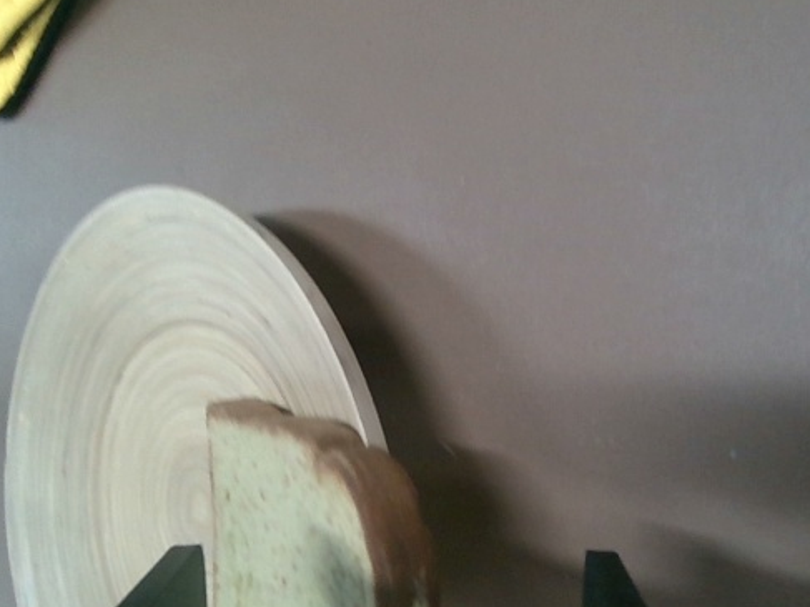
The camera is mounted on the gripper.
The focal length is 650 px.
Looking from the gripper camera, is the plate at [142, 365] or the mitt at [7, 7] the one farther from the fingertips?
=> The mitt
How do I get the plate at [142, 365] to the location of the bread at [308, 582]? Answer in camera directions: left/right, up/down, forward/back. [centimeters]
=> Right: 11 cm, down: 6 cm, back: 14 cm
